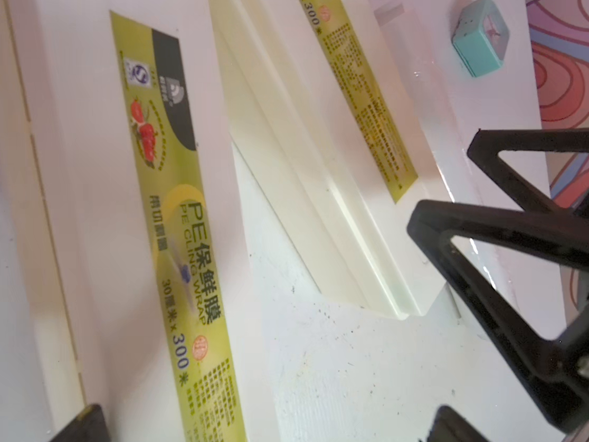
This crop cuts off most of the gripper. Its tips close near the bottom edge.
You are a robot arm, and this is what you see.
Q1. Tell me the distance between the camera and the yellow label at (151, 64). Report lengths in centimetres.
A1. 12.2 centimetres.

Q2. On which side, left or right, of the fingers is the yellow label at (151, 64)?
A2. Left.

